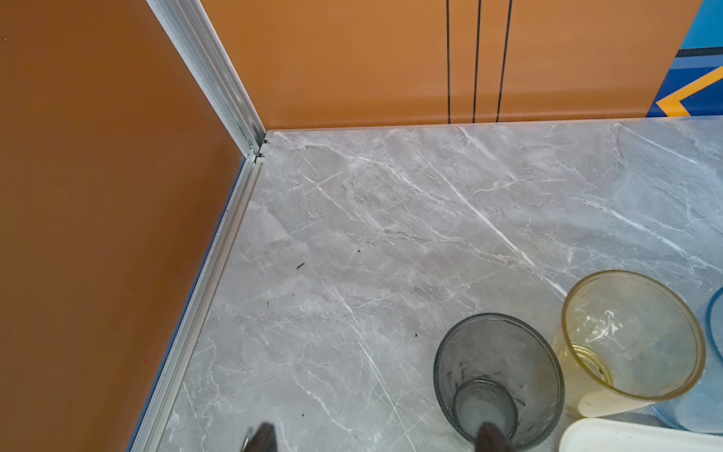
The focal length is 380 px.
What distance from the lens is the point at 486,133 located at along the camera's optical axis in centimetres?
54.3

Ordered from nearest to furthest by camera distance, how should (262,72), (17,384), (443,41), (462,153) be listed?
(17,384) < (443,41) < (462,153) < (262,72)

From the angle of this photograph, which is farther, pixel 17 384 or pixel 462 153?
pixel 462 153

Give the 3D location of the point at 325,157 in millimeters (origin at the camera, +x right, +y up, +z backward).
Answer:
(-54, 97, -583)

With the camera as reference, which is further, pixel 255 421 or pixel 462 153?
pixel 462 153

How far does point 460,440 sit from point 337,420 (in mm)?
124

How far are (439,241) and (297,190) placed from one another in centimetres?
22.3

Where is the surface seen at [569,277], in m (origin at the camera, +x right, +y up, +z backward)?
(0.232, -0.054, -0.409)

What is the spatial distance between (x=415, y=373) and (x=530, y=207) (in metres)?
0.238

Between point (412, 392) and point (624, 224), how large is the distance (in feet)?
1.002

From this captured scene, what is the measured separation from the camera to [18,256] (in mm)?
349

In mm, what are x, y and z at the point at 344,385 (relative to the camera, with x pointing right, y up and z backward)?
(-17, -159, -401)

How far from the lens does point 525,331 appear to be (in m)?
0.260

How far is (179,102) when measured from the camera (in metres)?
0.530

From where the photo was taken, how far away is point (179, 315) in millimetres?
534

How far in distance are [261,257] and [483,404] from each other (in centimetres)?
32.0

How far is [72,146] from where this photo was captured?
392 millimetres

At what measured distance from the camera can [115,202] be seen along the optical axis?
44.1cm

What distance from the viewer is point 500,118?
1.881 ft

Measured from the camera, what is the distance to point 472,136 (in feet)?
1.788

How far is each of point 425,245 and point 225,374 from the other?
0.273 meters

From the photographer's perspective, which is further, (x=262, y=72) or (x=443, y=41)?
(x=262, y=72)

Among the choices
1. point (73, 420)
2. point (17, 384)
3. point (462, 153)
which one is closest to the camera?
point (17, 384)
